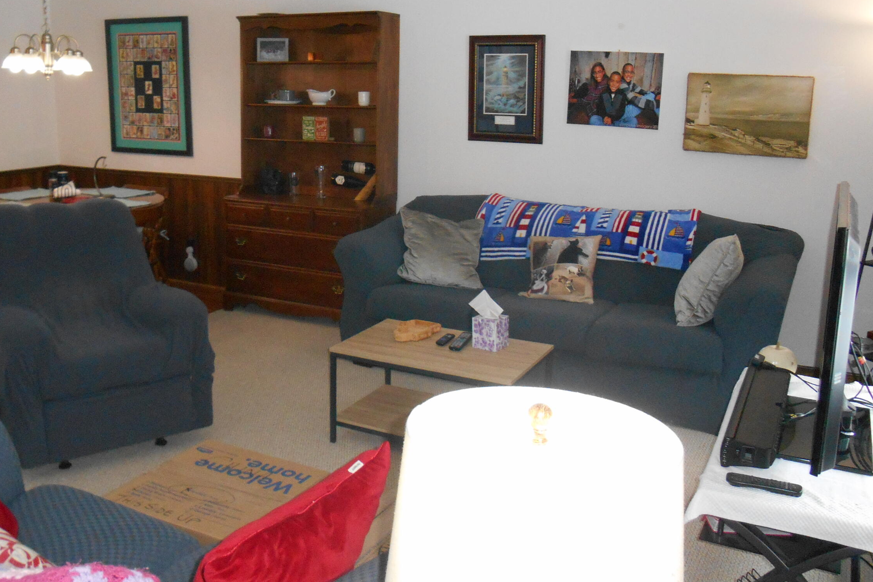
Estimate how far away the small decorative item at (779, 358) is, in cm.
272.4
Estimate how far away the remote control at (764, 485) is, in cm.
210.1
